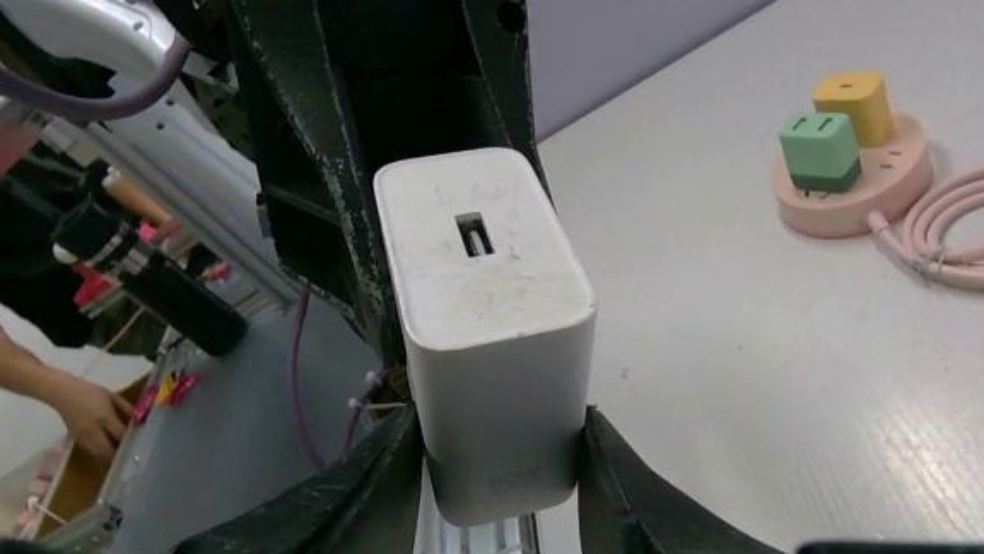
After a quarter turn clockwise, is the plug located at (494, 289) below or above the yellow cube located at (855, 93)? Above.
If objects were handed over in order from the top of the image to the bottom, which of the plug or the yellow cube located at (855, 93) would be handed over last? The plug.
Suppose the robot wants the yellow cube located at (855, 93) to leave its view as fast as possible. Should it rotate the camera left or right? Left.
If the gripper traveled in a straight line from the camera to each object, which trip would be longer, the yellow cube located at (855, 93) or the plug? The yellow cube.
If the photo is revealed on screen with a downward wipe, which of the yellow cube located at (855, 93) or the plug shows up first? The yellow cube.
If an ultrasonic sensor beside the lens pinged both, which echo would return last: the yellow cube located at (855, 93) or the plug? The yellow cube.
